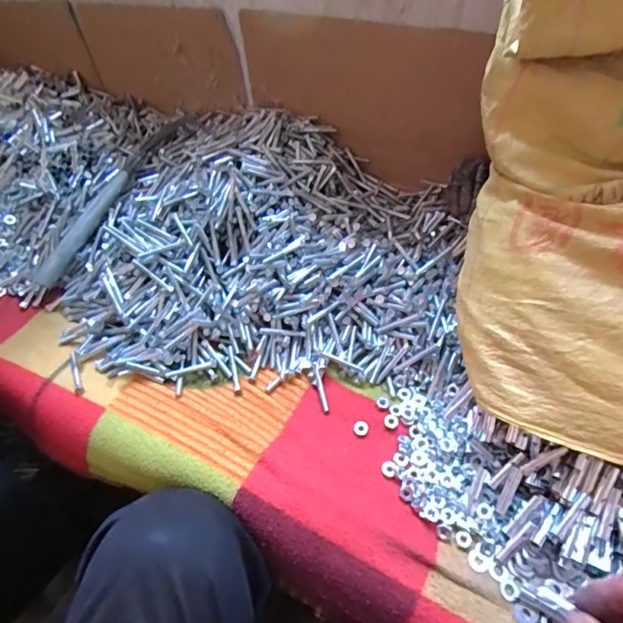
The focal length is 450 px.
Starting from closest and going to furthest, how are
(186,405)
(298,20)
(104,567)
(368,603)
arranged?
(104,567)
(368,603)
(186,405)
(298,20)

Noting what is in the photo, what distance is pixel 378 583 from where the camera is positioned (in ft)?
1.256

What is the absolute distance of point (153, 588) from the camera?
335 mm

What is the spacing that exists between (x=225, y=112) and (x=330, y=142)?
0.175 m

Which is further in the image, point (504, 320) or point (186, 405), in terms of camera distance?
point (186, 405)

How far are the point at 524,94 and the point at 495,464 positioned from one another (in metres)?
0.337

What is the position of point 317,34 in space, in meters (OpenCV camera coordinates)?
(0.008, -0.346, 0.568)

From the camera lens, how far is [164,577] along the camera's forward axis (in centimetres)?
34.0

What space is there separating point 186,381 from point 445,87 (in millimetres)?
485

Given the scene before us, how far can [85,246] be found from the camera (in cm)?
59.1

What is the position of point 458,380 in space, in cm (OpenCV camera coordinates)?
(15.8, 7.4, 49.0)

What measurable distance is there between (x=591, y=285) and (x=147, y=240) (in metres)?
0.479

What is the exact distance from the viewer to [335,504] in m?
0.422

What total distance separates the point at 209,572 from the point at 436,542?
0.653ft

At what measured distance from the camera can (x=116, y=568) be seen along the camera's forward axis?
339mm

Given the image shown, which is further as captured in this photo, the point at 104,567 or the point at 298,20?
the point at 298,20

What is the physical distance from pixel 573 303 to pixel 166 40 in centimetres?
61.8

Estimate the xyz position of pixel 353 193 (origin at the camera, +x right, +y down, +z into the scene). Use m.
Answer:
(0.058, -0.163, 0.627)

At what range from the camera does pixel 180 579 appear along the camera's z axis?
34.4 centimetres

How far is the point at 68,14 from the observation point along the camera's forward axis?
2.292 ft

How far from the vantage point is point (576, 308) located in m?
0.377

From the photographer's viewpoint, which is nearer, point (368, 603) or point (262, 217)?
point (368, 603)

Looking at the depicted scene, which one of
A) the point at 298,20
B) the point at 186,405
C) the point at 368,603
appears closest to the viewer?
the point at 368,603
